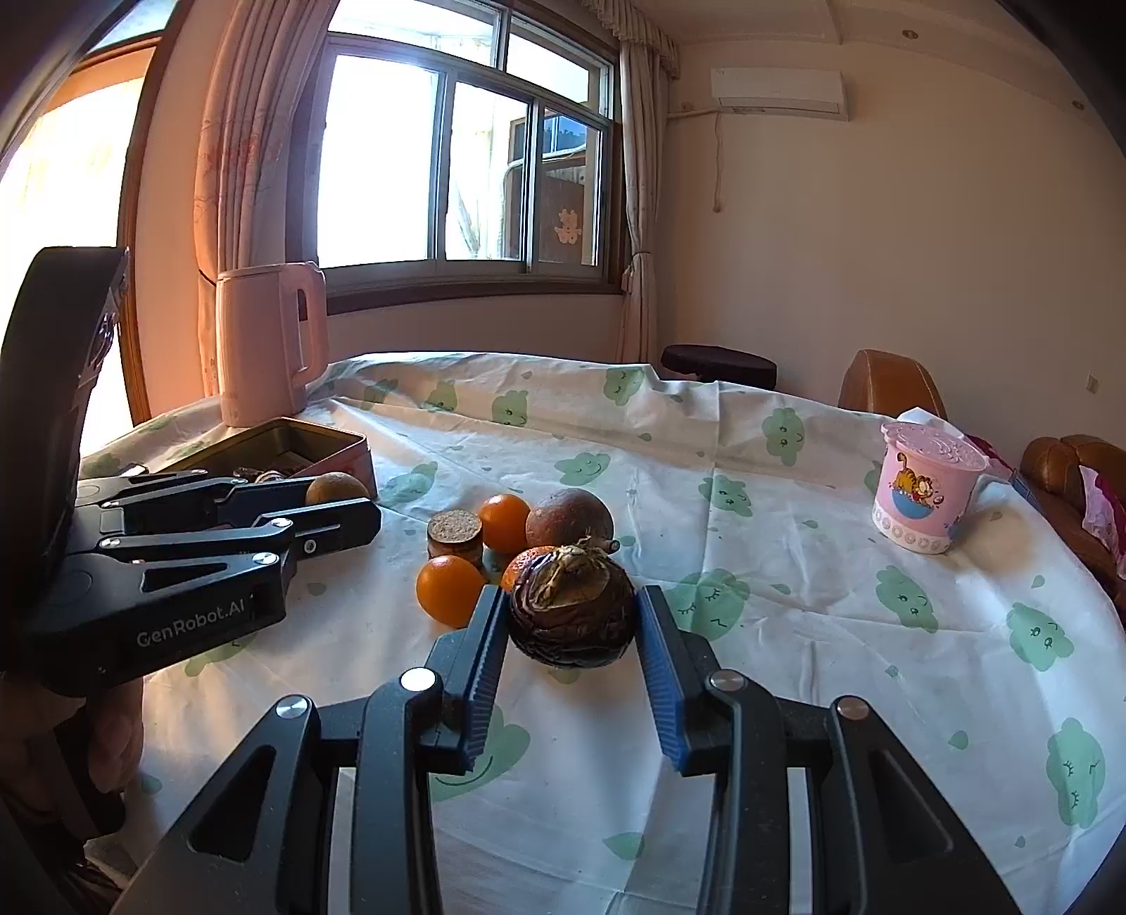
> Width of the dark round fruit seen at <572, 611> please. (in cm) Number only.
3.4
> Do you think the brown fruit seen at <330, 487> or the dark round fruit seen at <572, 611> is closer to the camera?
dark round fruit
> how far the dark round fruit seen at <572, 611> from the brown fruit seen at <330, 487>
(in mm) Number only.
115
